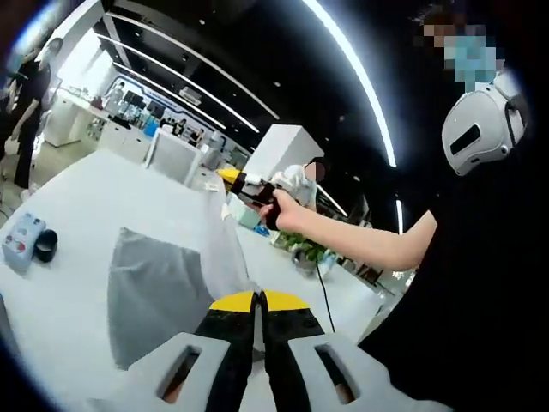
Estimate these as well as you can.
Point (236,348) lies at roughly 0.05 meters from the camera.
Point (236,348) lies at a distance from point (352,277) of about 1.84 meters.
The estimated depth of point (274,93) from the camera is 3.04 meters.
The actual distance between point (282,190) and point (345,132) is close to 3.19 meters.
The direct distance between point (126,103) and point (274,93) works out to 4.25 meters.
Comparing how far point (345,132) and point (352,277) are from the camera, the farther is point (345,132).
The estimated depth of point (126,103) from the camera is 3.38 meters.
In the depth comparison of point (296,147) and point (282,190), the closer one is point (282,190).
